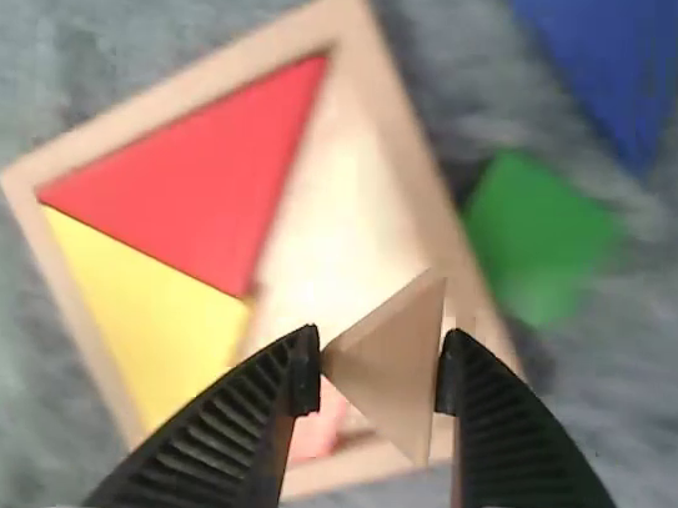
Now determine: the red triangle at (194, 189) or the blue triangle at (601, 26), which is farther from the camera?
red triangle
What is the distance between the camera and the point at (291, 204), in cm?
16.3
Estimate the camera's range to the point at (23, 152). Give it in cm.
18.2
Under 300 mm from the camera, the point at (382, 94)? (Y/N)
Y
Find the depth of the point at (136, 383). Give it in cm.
18.4
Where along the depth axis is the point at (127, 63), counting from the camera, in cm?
16.8
